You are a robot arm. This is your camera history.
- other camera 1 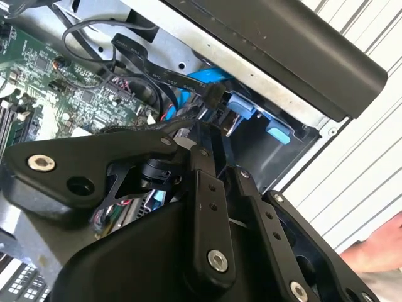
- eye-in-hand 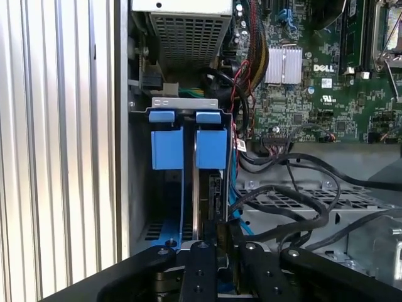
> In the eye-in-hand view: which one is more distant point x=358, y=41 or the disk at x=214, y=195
point x=358, y=41
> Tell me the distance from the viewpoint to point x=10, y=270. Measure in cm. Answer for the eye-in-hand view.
about 31.3 centimetres
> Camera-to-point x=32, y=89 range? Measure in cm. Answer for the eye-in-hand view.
about 29.9 centimetres
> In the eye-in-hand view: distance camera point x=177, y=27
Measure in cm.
about 17.3 centimetres
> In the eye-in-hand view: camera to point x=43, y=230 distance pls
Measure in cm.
about 31.3 centimetres
